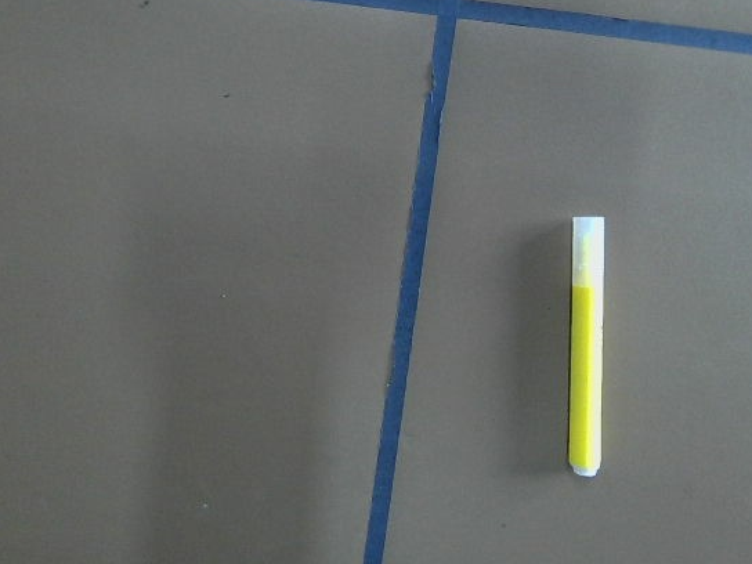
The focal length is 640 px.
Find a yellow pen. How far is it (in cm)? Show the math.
Position in the image: (586, 295)
Endpoints: (584, 476), (588, 217)
Apparent span = sqrt((588 - 584)^2 + (476 - 217)^2) = 259 px
Real span: about 13.4 cm
Depth = focal length * real span / apparent span = 640 * 13.4 / 259 = 33.1 cm
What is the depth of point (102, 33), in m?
0.340
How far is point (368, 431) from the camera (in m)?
0.342
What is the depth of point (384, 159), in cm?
33.8
